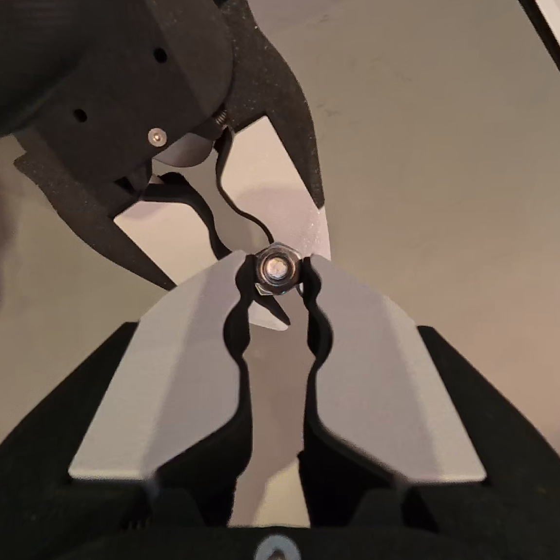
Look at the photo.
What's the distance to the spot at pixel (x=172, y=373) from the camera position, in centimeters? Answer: From the viewpoint of this photo, the spot at pixel (x=172, y=373) is 7.9 centimetres away.
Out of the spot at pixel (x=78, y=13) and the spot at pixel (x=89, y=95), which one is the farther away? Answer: Of the spot at pixel (x=78, y=13) and the spot at pixel (x=89, y=95), the one sitting further away is the spot at pixel (x=89, y=95).
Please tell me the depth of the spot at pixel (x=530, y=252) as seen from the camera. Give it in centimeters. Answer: From the lens, the spot at pixel (x=530, y=252) is about 33.4 centimetres away.
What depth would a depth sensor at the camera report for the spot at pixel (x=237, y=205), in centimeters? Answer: From the look of it, the spot at pixel (x=237, y=205) is 14.7 centimetres from the camera.
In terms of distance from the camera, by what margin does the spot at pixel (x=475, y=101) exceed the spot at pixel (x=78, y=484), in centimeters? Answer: The additional distance from the camera to the spot at pixel (x=475, y=101), beyond the spot at pixel (x=78, y=484), is 29.2 centimetres.
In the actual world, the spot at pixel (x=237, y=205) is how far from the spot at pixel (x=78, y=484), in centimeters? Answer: distance from the spot at pixel (x=237, y=205) to the spot at pixel (x=78, y=484) is roughly 10.6 centimetres
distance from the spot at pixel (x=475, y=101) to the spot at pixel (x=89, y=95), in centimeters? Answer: Straight-line distance, the spot at pixel (x=475, y=101) to the spot at pixel (x=89, y=95): 34.4 centimetres.
